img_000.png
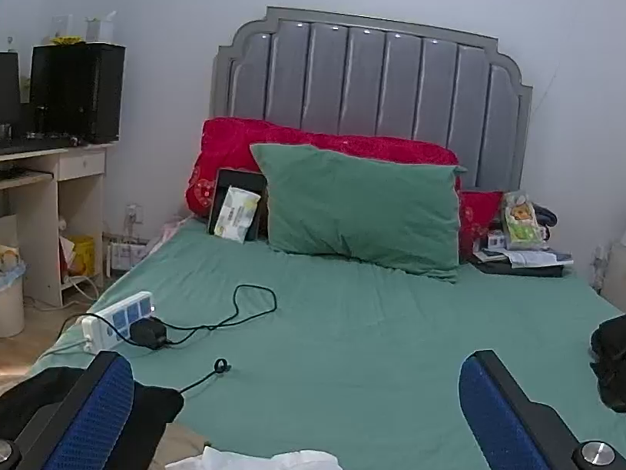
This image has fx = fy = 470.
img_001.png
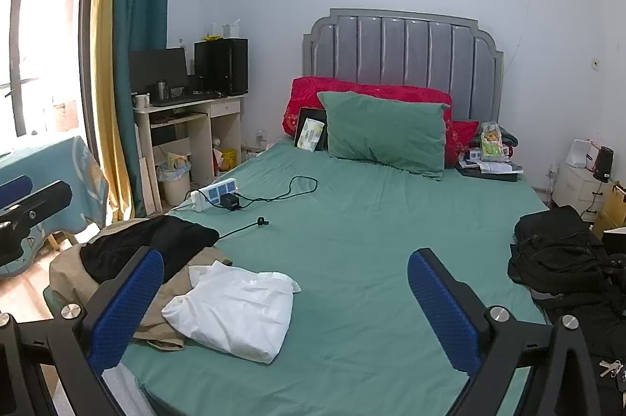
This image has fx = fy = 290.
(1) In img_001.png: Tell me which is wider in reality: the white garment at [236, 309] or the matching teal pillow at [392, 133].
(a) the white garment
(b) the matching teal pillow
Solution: b
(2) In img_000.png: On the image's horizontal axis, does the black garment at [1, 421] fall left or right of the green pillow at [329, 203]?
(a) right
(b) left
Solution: b
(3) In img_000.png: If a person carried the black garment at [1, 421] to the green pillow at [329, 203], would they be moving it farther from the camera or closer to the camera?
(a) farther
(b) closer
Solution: a
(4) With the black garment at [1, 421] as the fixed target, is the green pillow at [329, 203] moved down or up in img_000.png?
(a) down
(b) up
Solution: a
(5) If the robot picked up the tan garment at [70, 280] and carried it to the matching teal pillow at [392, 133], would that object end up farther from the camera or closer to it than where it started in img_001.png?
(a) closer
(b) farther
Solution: b
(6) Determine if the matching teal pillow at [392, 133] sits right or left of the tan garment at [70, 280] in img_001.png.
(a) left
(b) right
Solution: b
